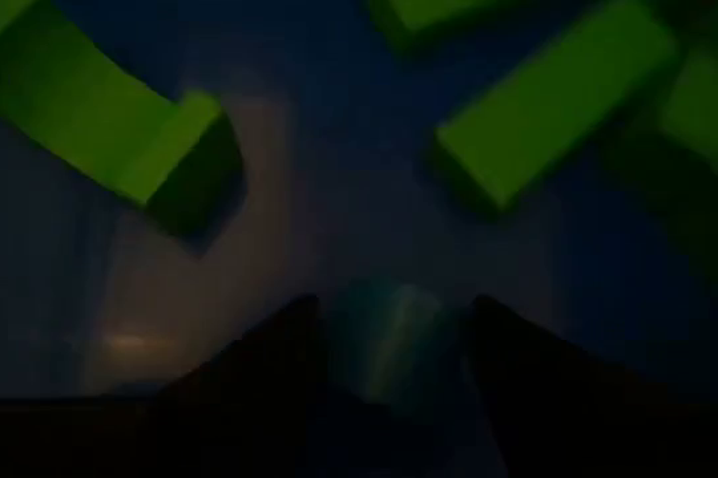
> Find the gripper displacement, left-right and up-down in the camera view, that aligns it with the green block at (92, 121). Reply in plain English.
That's 2.8 inches to the left and 1.8 inches up.
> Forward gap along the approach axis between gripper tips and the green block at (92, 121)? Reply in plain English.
That'd be 0.3 inches.
